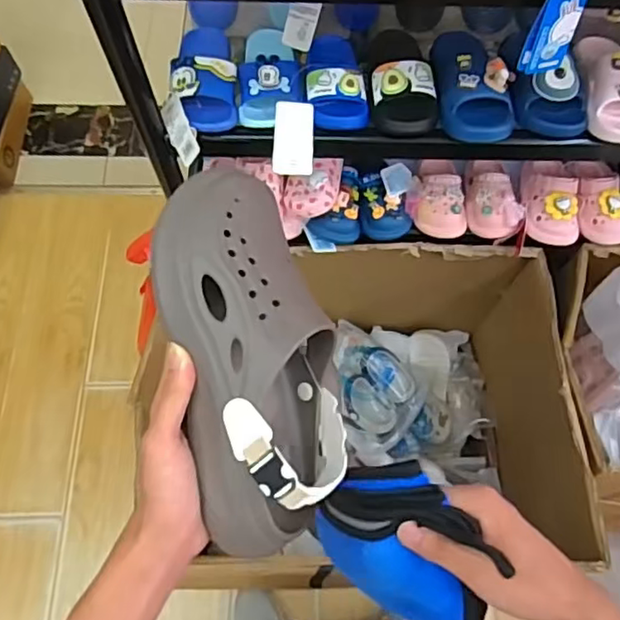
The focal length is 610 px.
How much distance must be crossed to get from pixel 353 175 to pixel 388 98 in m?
0.227

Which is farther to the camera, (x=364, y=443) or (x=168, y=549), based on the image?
(x=364, y=443)

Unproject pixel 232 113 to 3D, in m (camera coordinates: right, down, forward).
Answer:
(-0.099, -0.251, 0.766)

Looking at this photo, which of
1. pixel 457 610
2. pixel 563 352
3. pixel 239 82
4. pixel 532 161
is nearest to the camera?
pixel 457 610

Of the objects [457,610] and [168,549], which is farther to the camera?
[457,610]

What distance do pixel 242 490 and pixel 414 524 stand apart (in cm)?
11.8

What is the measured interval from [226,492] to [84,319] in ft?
4.667

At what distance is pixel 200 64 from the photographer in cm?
76.3

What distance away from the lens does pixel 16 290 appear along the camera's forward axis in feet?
5.706

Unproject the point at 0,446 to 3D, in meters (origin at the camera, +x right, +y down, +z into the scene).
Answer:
(-0.768, 0.335, 1.584)

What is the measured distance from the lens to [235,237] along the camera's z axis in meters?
0.435

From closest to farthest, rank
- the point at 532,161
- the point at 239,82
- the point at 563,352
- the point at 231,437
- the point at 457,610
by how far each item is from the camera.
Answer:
1. the point at 231,437
2. the point at 457,610
3. the point at 239,82
4. the point at 563,352
5. the point at 532,161

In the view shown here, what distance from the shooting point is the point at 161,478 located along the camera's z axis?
0.402 m

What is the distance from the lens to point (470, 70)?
0.746m

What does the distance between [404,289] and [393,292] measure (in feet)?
0.086

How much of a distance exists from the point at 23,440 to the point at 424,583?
1.402 metres

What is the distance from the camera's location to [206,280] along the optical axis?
1.382 feet

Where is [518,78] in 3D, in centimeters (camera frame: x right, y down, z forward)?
(26.9, -29.8, 75.1)

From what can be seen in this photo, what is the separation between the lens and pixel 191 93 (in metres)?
0.754

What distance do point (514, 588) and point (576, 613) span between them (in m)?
0.042

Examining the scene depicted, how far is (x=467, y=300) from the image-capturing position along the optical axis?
1.315 meters

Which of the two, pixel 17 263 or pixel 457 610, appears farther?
pixel 17 263

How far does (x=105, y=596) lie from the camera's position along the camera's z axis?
0.397m
